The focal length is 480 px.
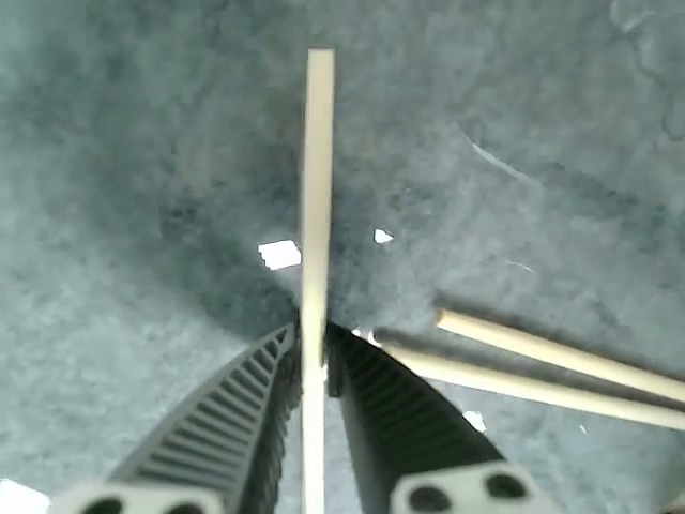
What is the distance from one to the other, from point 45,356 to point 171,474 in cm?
4.4

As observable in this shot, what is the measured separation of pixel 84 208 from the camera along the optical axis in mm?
88

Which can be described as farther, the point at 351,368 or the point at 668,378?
the point at 668,378

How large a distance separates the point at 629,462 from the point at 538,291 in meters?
0.09

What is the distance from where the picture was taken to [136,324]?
102 mm

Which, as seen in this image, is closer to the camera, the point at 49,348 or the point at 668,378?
the point at 49,348

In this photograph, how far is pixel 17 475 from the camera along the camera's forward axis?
118 millimetres

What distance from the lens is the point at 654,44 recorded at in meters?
0.09

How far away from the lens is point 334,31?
8.0 centimetres

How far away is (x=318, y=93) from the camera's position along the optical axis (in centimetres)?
8.5

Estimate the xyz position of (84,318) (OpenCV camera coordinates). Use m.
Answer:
(-0.052, 0.012, 0.099)

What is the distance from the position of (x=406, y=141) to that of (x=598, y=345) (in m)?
0.08

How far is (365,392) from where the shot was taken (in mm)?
97

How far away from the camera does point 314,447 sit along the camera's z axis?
12.5cm

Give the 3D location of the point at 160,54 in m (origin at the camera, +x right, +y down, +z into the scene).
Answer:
(-0.029, -0.032, 0.077)

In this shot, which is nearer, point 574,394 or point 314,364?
point 314,364

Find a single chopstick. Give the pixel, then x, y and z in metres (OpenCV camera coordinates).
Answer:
(316, 161), at (-0.005, -0.018, 0.091)

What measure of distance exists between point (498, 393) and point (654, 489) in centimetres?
9.5
